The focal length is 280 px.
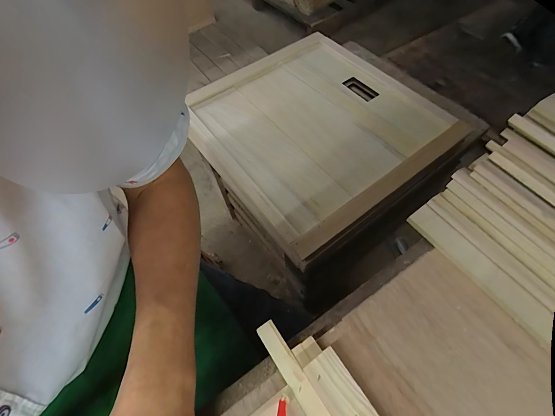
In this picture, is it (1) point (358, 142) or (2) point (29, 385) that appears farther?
(1) point (358, 142)

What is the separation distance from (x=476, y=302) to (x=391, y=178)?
31.1 centimetres

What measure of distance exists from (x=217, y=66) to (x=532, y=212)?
147.0 cm

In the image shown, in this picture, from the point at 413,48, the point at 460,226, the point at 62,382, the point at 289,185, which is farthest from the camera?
the point at 413,48

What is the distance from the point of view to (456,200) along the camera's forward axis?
10.94 inches

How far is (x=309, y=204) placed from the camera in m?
0.51

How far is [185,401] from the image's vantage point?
0.647 ft

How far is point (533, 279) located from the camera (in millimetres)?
243

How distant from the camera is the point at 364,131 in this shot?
59.9 centimetres

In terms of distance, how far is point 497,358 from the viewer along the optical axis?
226mm

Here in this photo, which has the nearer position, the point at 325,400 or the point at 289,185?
the point at 325,400

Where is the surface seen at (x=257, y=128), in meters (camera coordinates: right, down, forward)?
(-0.045, -0.181, 0.626)

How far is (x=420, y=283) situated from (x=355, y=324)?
0.241 feet

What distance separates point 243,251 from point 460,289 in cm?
86.1

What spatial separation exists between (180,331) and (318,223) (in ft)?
1.02

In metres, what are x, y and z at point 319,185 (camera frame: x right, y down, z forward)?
(0.080, -0.043, 0.528)

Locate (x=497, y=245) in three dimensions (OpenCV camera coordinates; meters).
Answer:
(0.205, 0.035, 0.258)

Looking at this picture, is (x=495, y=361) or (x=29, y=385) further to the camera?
(x=495, y=361)

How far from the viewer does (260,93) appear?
2.255 ft

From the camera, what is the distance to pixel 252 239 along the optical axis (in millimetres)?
1043

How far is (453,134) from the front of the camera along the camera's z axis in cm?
55.9

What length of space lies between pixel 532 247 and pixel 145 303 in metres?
0.34

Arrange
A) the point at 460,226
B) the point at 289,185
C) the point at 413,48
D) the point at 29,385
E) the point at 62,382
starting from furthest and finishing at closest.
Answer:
the point at 413,48 > the point at 289,185 > the point at 460,226 > the point at 62,382 > the point at 29,385
